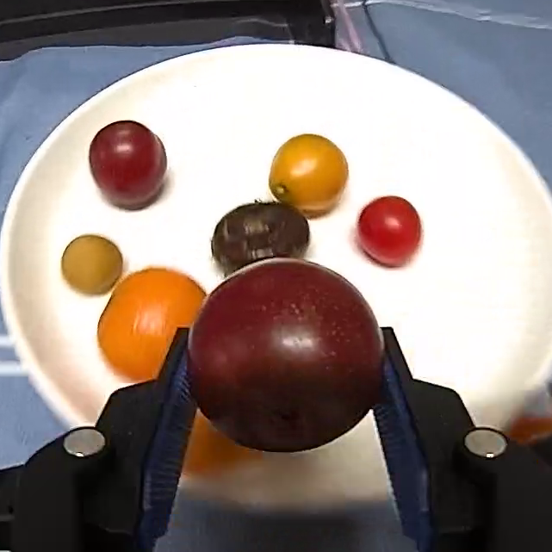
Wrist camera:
Prompt: Find the true width of the red tomato located at (387, 223). [centimeters] No need to be exact.
Response: 3

Prompt: Find the depth of the white plate. [centimeters] No need to be exact.
Response: 23

Prompt: I need the actual distance from the white plate located at (479, 308) to the red tomato located at (387, 223), not the on-screen one. [centimeters] No need to be exact.
Response: 6

